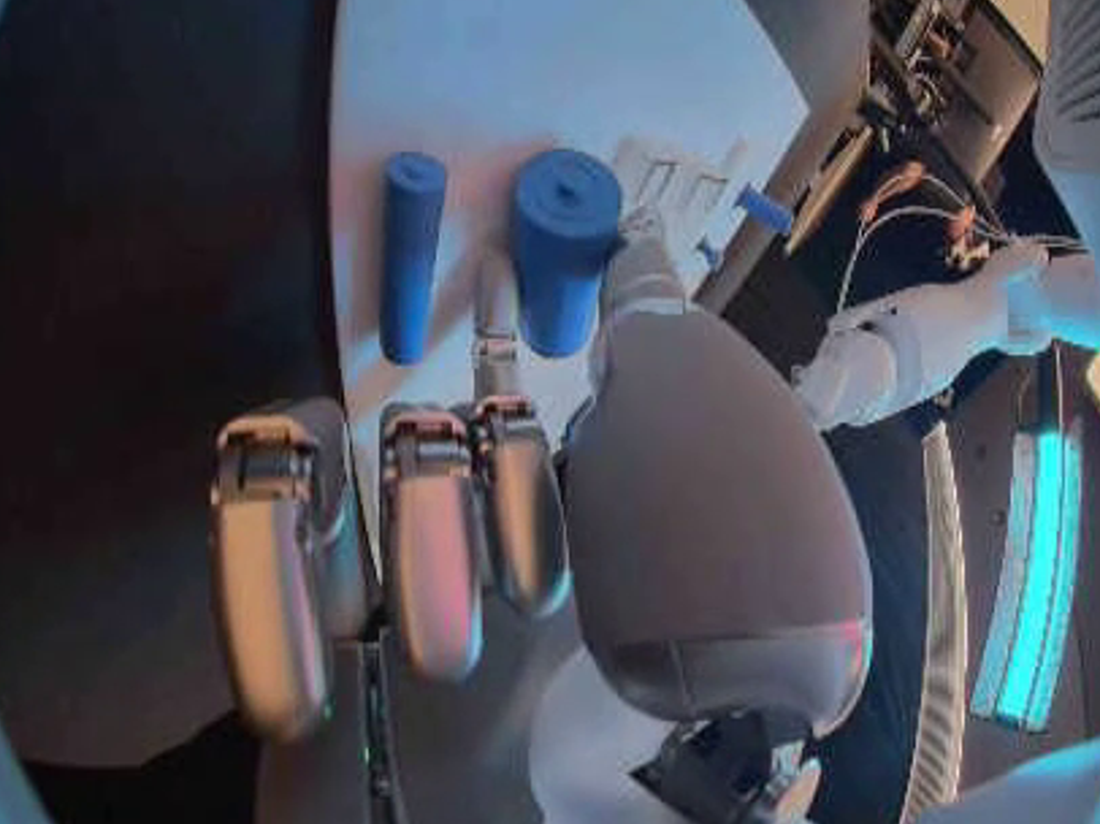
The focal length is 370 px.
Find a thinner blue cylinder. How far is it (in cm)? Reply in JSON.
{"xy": [410, 256], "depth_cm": 7.9}
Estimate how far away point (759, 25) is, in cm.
14.0
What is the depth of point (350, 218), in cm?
7.8
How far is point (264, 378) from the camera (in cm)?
8.7
